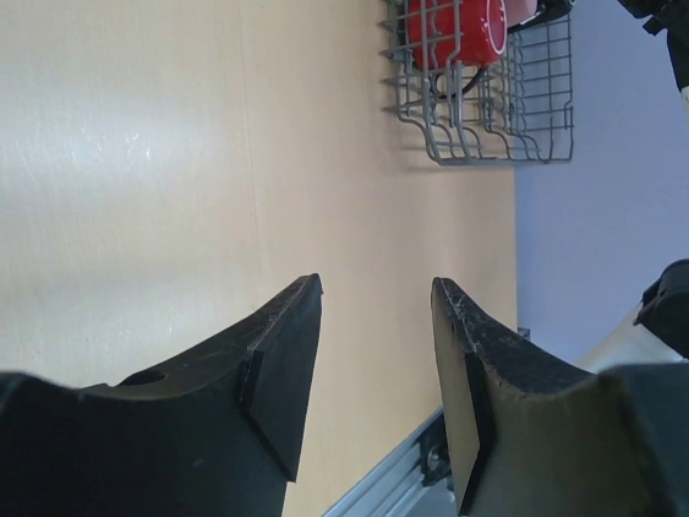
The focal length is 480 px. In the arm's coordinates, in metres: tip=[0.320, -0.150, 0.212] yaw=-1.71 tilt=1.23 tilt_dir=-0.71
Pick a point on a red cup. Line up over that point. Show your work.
Red cup: pixel (465, 23)
Where the gripper would land: (79, 268)
Gap right in the picture ≈ 0.323 m
Gap up in the picture ≈ 0.236 m
Picture right, in the arm's axes = (cos(yaw), sin(yaw)) = (cos(-1.71), sin(-1.71)) = (-0.139, -0.990)
Picture up, in the arm's axes = (-sin(yaw), cos(yaw)) = (0.990, -0.139)
Move = gap right × picture right + gap up × picture up = 0.323 × (-0.139, -0.990) + 0.236 × (0.990, -0.139) = (0.189, -0.353) m
Target = tip + move = (0.320, -0.150) + (0.189, -0.353) = (0.509, -0.503) m
Distance to move = √(0.189² + (-0.353)²) = 0.400 m
Lined up already (within 0.02 m)? 0.400 ≥ 0.02, so no
